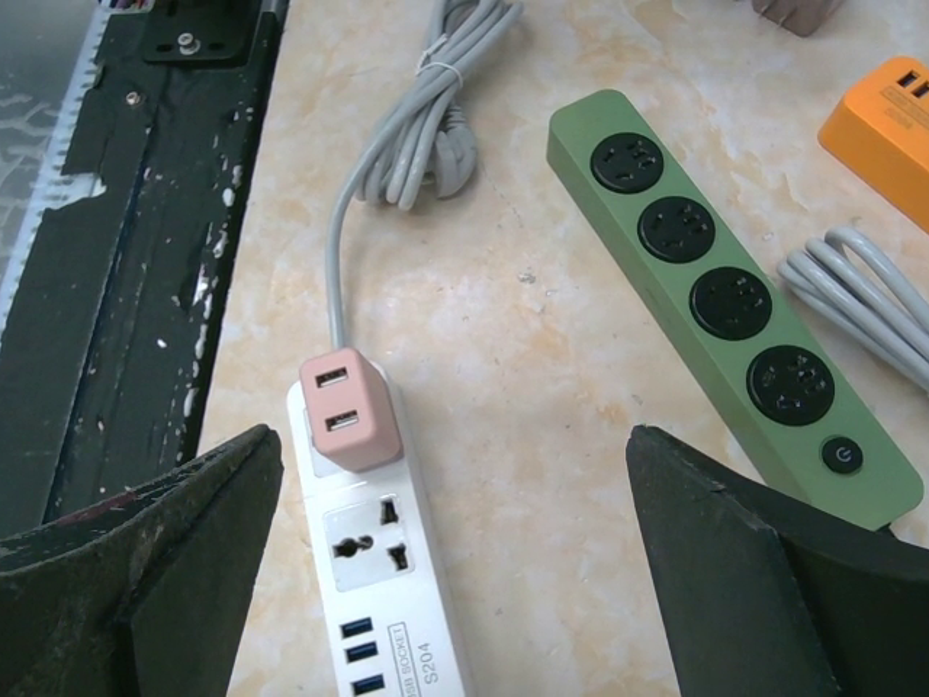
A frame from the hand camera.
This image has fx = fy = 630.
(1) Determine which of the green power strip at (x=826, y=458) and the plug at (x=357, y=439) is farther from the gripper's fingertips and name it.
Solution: The green power strip
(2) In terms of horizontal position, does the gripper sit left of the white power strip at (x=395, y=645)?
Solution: No
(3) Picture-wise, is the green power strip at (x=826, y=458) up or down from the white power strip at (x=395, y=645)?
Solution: Up
